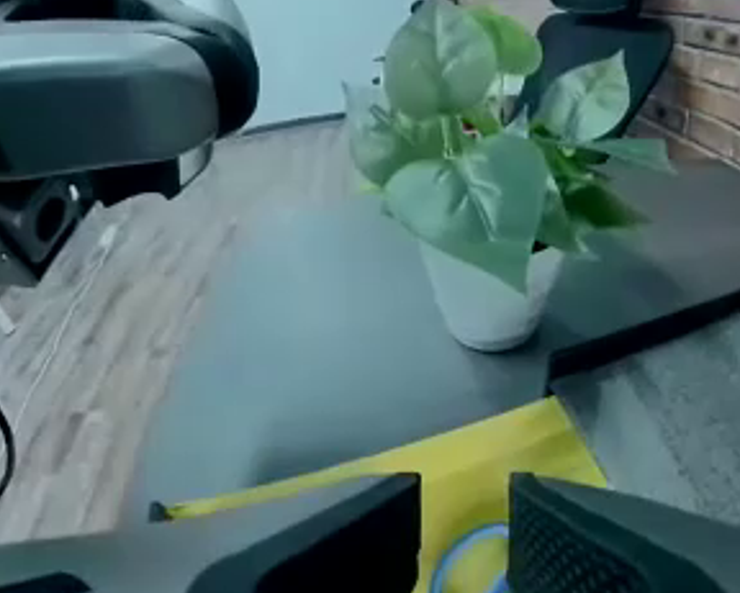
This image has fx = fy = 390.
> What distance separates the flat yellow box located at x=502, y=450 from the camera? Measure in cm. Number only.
18.6
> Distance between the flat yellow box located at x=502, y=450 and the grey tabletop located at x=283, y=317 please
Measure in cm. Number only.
23.2
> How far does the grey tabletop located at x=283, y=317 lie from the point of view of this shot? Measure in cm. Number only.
35.8
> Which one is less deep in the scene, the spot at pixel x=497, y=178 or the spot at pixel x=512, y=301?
spot at pixel x=497, y=178
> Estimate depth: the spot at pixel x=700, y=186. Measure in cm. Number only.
42.1
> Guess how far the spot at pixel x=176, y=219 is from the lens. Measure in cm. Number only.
260.7
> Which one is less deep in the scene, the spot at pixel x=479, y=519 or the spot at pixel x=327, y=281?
spot at pixel x=479, y=519
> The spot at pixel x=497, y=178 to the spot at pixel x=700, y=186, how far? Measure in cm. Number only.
52.8
